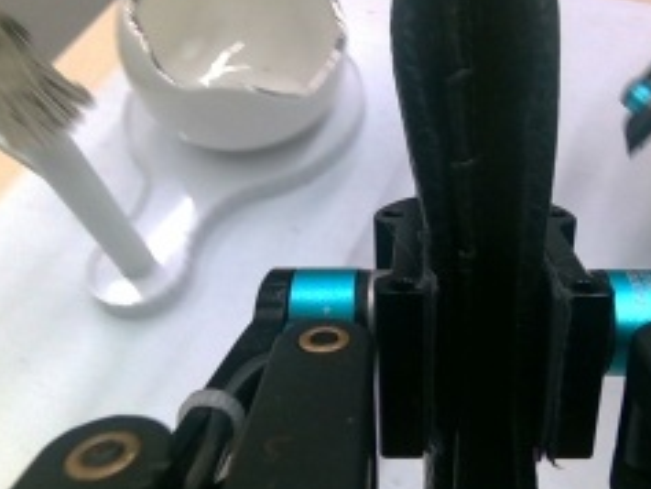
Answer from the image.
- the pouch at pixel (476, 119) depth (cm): 7.8
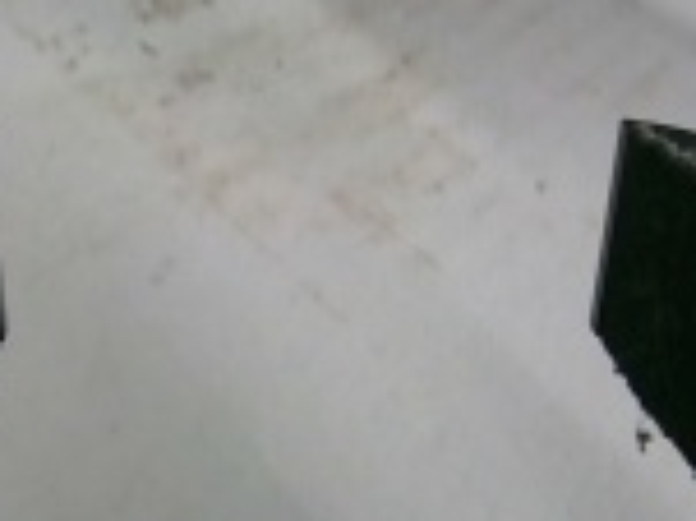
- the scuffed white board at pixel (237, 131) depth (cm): 22.4
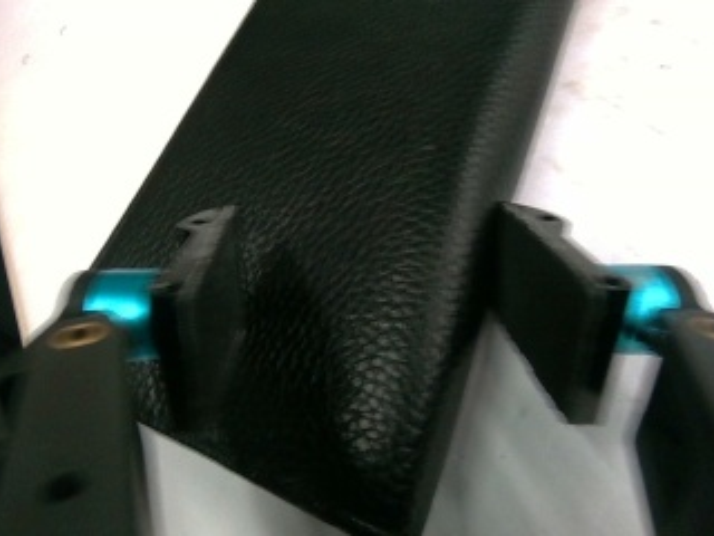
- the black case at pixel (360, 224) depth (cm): 9.6
